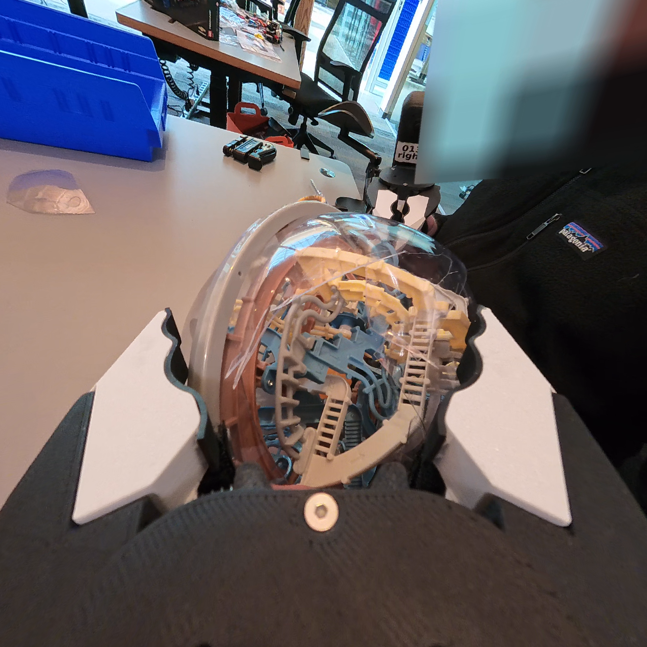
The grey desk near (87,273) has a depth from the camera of 287 mm.
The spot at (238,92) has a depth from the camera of 2161 mm.
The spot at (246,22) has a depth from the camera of 1677 mm.
